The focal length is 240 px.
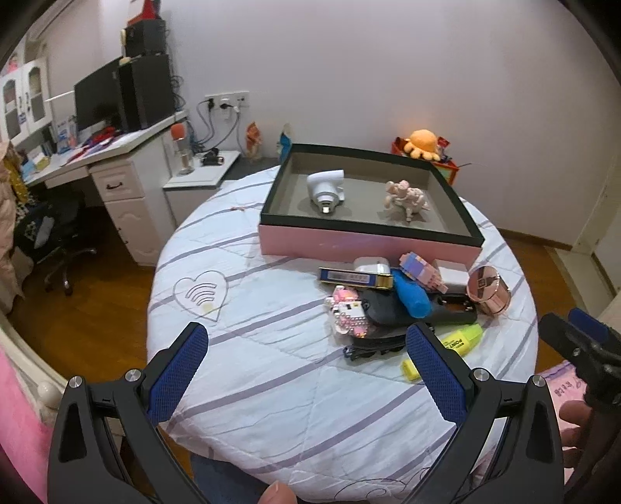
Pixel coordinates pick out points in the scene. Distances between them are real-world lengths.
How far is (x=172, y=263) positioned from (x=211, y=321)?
10.6 centimetres

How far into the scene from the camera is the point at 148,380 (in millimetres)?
61

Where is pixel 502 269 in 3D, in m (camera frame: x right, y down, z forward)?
(0.306, 0.022, 0.277)

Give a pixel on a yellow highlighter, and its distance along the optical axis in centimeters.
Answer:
(461,337), 19.4 centimeters

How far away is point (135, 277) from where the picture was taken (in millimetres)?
1127

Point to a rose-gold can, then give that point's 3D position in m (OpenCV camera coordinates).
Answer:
[486, 289], at (0.202, 0.038, 0.207)

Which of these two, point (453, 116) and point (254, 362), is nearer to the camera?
point (254, 362)

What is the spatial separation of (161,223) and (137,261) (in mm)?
360

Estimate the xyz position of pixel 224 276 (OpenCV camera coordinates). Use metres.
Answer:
(-0.090, 0.024, 0.260)

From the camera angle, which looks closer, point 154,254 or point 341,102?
point 341,102

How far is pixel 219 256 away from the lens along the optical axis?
281 millimetres

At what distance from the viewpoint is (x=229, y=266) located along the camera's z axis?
0.890ft

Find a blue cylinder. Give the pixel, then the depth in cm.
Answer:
[411,296], 19.2 cm

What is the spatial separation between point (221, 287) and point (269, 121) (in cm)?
113.4

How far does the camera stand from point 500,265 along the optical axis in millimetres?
282

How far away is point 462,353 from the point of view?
18.5 cm

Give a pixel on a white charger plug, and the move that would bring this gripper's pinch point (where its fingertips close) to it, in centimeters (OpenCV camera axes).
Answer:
(325,188), offset (2.9, -12.8, 19.5)

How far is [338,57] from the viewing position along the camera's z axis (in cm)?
84.3

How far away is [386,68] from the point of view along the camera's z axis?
84.9 centimetres

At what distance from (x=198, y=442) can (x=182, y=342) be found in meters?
0.157

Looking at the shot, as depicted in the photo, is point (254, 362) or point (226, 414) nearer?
point (226, 414)

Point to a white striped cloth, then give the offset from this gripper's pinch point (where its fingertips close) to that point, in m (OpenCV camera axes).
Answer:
(271,349), offset (-0.030, 0.050, 0.073)

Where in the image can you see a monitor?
(101, 99)
